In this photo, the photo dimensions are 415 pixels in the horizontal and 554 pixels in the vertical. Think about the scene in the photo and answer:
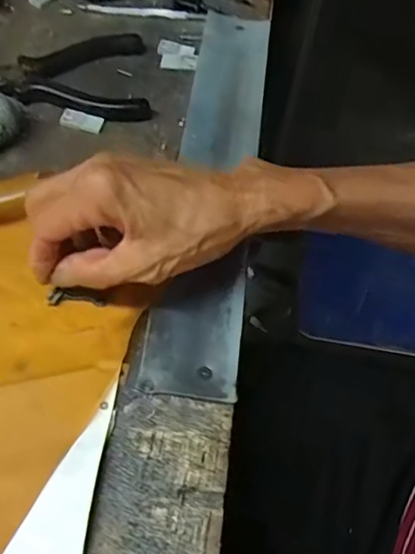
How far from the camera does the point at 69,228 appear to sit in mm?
258

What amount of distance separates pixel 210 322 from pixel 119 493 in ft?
0.33

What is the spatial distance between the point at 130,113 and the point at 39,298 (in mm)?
162

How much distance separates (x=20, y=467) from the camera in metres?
0.25

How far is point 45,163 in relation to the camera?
375mm

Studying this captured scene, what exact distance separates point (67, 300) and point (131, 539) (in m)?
0.13

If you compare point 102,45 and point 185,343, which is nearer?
point 185,343

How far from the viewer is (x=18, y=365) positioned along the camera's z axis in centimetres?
28.0

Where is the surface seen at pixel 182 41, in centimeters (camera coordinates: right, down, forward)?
(-2.1, -19.4, 46.0)

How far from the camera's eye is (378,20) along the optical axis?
4.919ft

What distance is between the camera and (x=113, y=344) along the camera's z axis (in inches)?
11.23

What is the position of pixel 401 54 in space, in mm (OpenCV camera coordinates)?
(528, -602, 1533)

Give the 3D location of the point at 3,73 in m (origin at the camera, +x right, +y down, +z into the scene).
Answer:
(-0.151, -0.150, 0.408)

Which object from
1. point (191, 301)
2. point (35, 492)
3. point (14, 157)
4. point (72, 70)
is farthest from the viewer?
point (72, 70)

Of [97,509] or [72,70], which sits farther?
[72,70]

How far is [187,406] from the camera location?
0.900ft

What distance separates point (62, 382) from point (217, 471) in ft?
0.29

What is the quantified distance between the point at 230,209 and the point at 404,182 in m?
0.11

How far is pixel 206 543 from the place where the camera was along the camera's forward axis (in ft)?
0.79

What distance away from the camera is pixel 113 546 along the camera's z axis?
0.23m

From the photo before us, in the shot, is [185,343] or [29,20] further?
[29,20]

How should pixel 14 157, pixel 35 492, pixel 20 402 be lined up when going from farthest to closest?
1. pixel 14 157
2. pixel 20 402
3. pixel 35 492

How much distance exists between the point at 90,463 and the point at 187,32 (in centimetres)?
36.7
